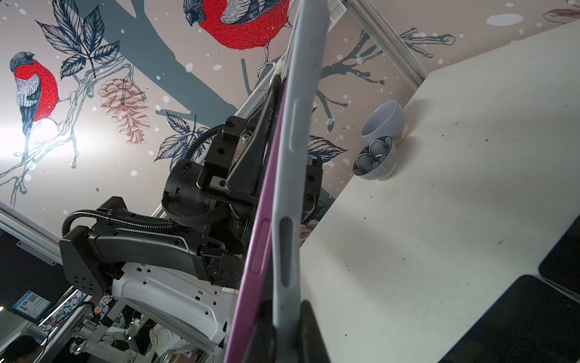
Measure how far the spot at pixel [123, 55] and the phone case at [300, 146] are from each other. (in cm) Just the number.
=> 75.5
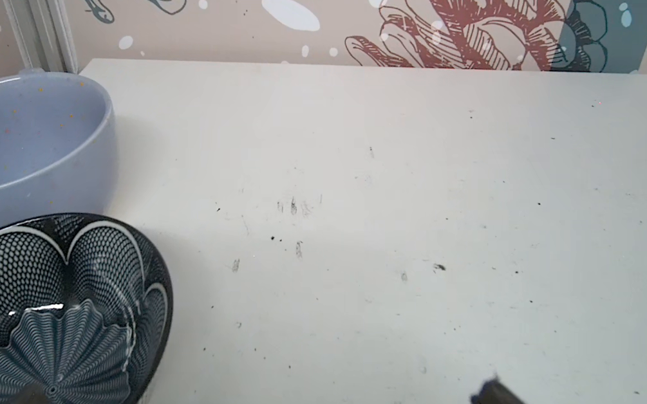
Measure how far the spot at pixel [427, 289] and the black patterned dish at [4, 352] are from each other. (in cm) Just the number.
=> 21.6
